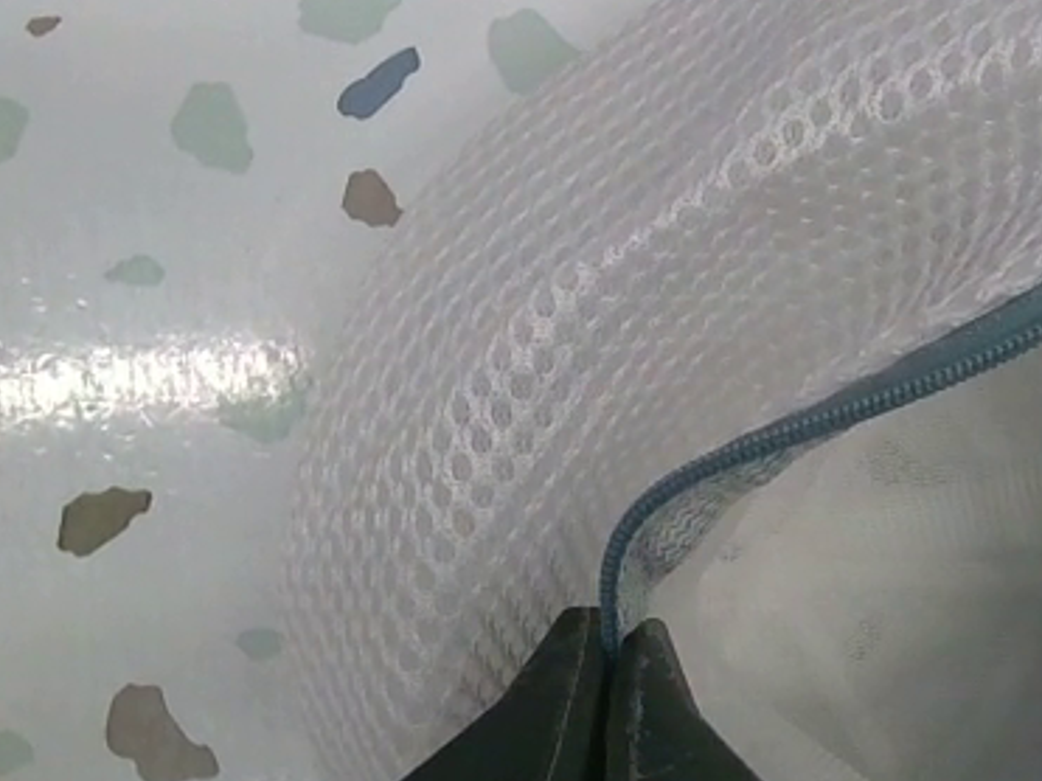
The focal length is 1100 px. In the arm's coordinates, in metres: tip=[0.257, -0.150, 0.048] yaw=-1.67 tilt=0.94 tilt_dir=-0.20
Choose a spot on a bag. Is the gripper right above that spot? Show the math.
Bag: at (891, 271)
Spot straight below the gripper: (592, 625)
Error right in the picture ≈ 0.033 m
Error up in the picture ≈ 0.048 m
Picture right, in the arm's axes = (cos(yaw), sin(yaw)) = (cos(-1.67), sin(-1.67)) = (-0.099, -0.995)
Picture up, in the arm's axes = (-sin(yaw), cos(yaw)) = (0.995, -0.099)
Move = error right × picture right + error up × picture up = 0.033 × (-0.099, -0.995) + 0.048 × (0.995, -0.099) = (0.044, -0.038) m
Goal = tip + move = (0.257, -0.150) + (0.044, -0.038) = (0.301, -0.188) m
Length of the move = √(0.044² + (-0.038)²) = 0.058 m
Lined up (within 0.02 m)? 0.058 ≥ 0.02, so no
